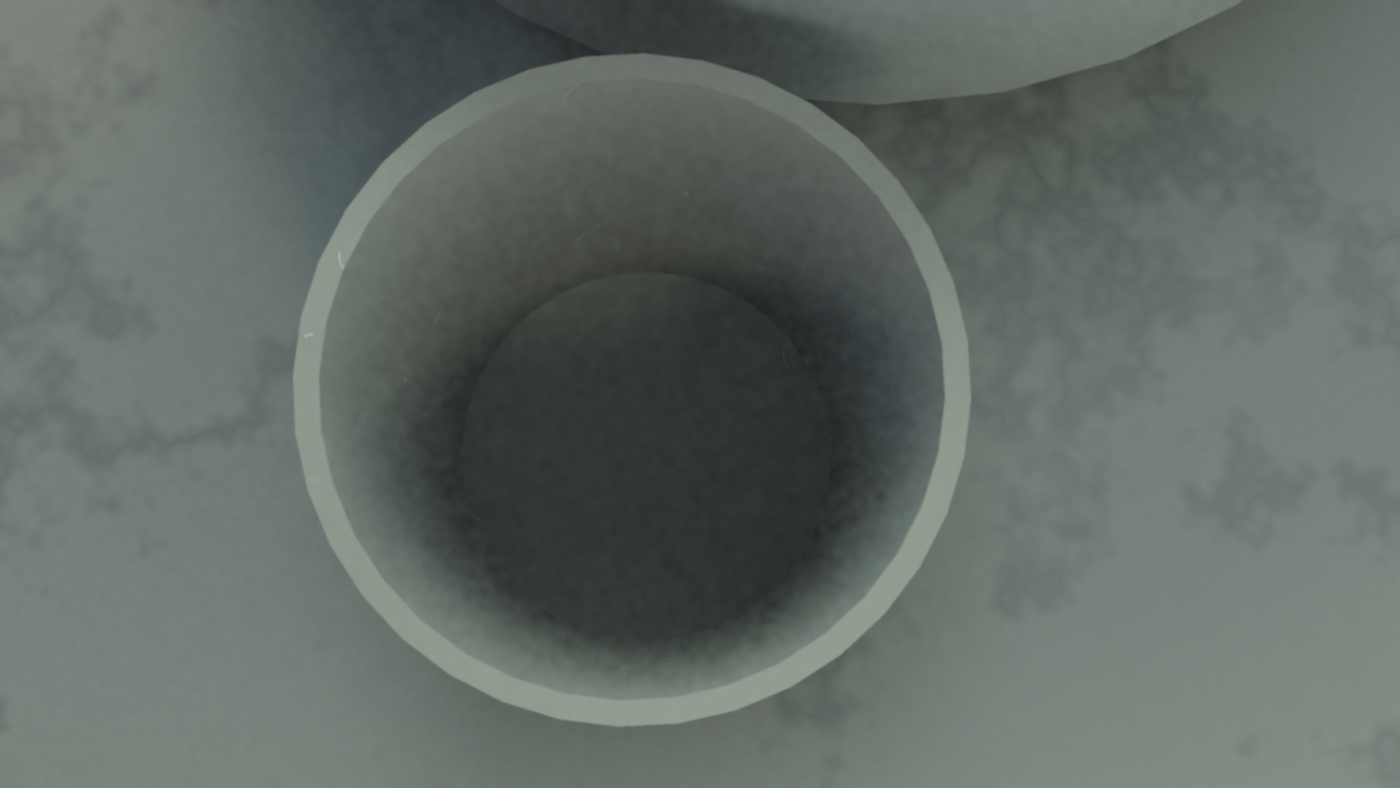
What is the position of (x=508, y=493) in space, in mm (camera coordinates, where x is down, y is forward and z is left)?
(13, 570, 25)

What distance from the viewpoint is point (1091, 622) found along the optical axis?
0.571 metres

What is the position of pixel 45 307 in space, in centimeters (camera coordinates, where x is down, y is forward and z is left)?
(-1.2, 57.7, 8.8)

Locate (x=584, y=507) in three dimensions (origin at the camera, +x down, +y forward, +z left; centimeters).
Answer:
(1.5, 56.9, 1.5)

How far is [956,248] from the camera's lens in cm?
57.7

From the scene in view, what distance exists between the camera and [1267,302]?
0.576m

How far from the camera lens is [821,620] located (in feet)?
1.659

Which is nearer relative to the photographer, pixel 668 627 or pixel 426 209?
pixel 426 209

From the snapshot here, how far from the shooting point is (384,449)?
52.8cm

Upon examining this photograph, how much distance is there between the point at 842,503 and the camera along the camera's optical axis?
55.4cm

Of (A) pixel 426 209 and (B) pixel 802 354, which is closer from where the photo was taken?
(A) pixel 426 209

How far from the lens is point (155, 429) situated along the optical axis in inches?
22.64

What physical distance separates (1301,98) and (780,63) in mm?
75

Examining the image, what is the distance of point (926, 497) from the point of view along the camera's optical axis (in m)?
0.496

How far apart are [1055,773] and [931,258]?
9.7 centimetres

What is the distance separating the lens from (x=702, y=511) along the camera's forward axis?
0.569 metres

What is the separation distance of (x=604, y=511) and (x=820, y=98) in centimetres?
6.3

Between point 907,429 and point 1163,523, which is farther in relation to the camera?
point 1163,523

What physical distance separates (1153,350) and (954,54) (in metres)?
0.055

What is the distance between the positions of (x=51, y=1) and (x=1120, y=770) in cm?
17.7

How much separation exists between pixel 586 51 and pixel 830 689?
9.2cm
